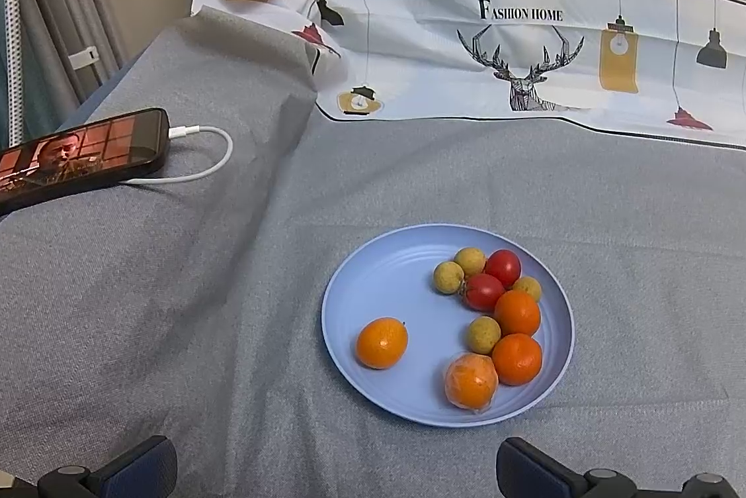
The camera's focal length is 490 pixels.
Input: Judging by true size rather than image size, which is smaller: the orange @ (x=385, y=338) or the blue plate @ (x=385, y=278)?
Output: The orange
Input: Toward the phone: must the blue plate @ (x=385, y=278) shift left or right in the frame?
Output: Left
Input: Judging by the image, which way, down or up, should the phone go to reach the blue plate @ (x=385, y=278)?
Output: Down
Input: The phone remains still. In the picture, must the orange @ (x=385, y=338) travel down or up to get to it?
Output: Up
